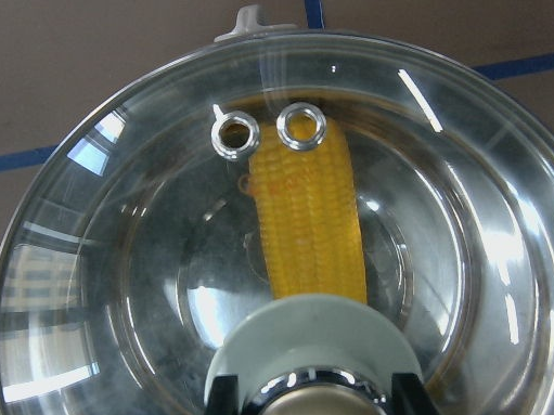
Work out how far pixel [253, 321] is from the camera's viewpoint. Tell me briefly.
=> Pixel [253, 321] sits about 0.159 meters away.
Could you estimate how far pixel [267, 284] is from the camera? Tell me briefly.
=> Around 0.283 meters.
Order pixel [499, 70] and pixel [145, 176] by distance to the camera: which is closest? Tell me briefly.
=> It's pixel [145, 176].
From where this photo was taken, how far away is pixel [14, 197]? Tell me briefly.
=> That's 0.322 meters.
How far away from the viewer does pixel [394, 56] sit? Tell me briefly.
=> Estimated at 0.185 meters.
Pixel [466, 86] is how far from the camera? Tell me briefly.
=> Looks like 0.185 meters.
